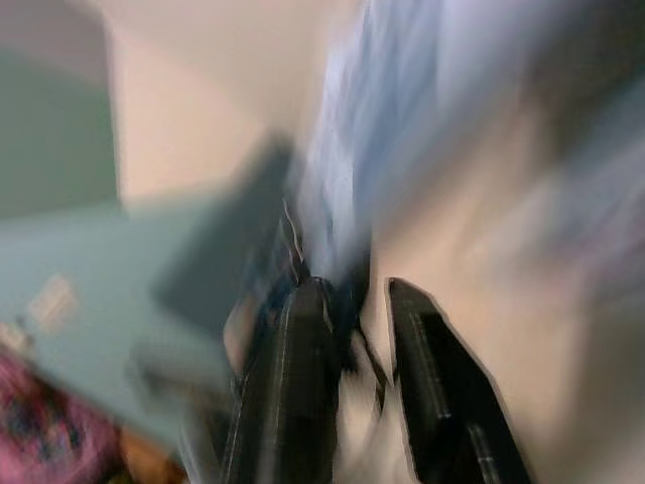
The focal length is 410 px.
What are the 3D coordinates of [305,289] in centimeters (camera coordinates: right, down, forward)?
(-0.4, 1.2, 9.1)

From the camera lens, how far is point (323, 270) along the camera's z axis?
10.0 cm

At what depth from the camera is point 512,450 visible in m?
0.063

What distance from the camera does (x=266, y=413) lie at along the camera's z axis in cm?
6.7

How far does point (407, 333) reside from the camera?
0.079m

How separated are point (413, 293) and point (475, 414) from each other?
0.026 meters

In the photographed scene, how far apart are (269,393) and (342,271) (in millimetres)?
37

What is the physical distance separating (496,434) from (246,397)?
0.041m

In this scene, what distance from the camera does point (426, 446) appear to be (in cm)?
7.1

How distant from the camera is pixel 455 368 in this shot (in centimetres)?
7.6

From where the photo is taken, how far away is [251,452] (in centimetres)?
6.2

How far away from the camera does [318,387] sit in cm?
7.3

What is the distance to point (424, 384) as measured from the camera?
0.072 metres

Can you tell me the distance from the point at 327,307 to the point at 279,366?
0.020 metres

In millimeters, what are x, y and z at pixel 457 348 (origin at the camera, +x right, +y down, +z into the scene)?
(27, 23, 83)

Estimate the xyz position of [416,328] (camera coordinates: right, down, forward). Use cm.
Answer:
(1.8, 1.8, 7.9)

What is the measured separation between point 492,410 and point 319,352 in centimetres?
3.2
